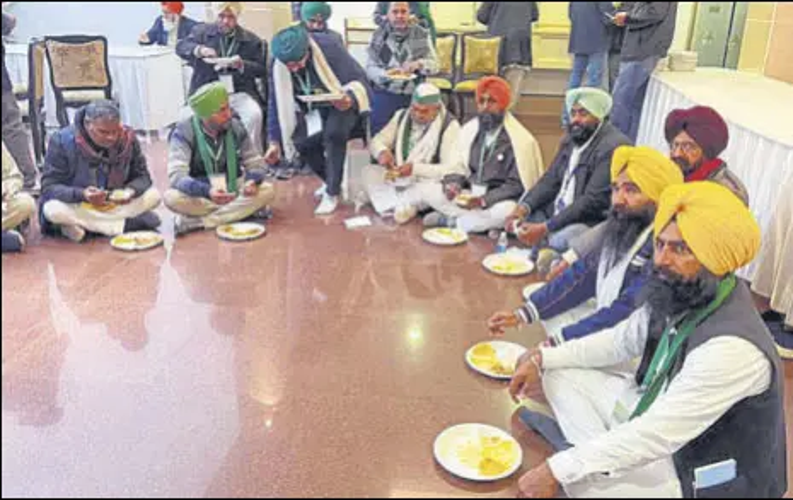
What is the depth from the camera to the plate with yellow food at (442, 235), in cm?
317.0
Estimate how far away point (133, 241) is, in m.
2.84
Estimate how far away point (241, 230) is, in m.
3.12
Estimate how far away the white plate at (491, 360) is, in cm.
204.9
